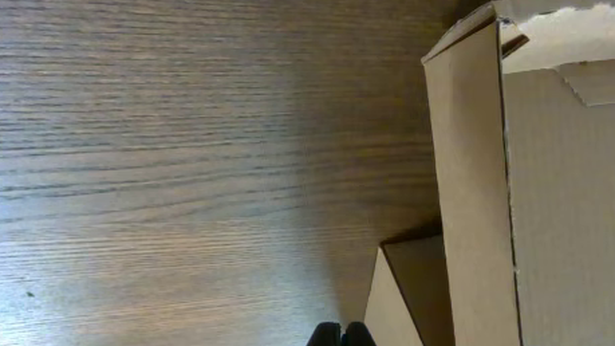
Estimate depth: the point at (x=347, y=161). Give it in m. 0.169 meters.
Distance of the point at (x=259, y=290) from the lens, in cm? Somewhere near 21.2 centimeters.
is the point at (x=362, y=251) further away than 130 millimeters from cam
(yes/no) yes
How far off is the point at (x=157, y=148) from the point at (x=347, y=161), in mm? Roughly 68 millimeters.
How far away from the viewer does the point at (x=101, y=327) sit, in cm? The point at (x=101, y=327) sits about 20.5 centimeters away.
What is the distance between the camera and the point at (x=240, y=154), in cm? It's 15.7 centimeters away.
